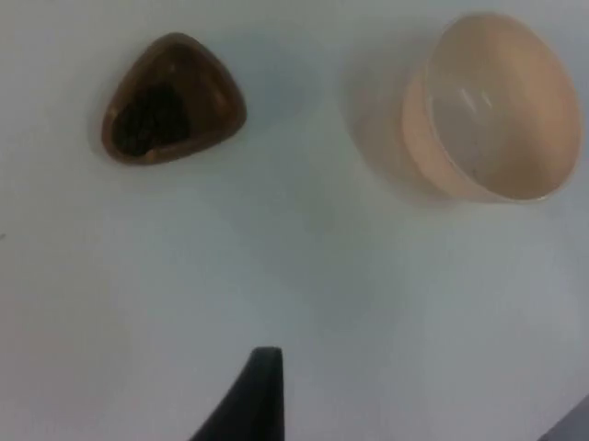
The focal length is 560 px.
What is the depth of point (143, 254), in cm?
35.5
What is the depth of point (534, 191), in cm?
42.1
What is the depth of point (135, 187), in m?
0.36
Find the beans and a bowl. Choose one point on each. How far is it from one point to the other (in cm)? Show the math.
Beans: pixel (155, 115), depth ≈ 36.0 cm
Bowl: pixel (492, 105), depth ≈ 48.1 cm
Offset across the image ≈ 25.7 cm
Depth offset = 48.1 − 36.0 = 12.1 cm
Distance = √(offset across the image² + depth offset²) = √(25.7² + 12.1²) = 28.4 cm
